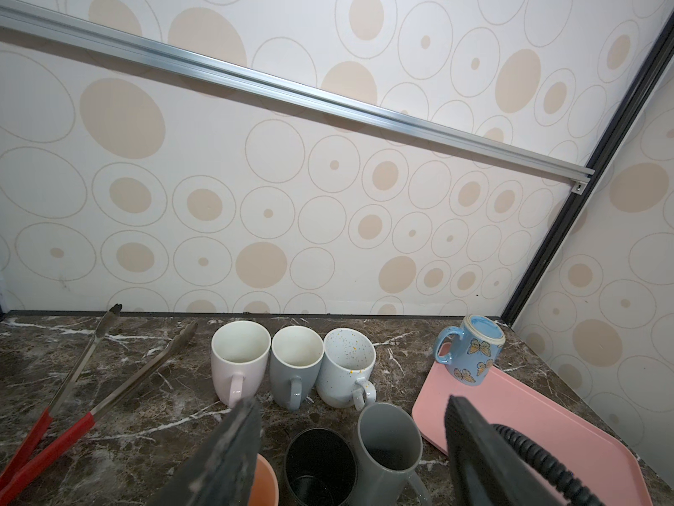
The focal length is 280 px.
Query: Which edge of the photo, left or right, is the handle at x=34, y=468 farther from?
Options: right | left
Result: right
Query: If this photo were rotated 90 degrees counterclockwise, would the handle end up nearer the bottom or top?
Options: top | bottom
Result: bottom
Query: If fog creeps into the image from the bottom edge, which of the handle or the white mug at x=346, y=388 is swallowed first?
Options: the white mug | the handle
Result: the handle
